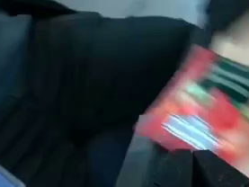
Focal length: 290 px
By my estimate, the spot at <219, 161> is 86 millimeters from the camera.
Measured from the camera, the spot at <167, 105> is 193 millimeters away.
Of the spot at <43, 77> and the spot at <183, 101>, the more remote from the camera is the spot at <43, 77>.
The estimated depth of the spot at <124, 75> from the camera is 544 millimeters.
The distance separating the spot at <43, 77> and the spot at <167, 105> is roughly 433 millimeters.
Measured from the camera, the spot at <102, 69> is 553 millimeters away.
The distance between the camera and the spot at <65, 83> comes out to 568 millimeters.
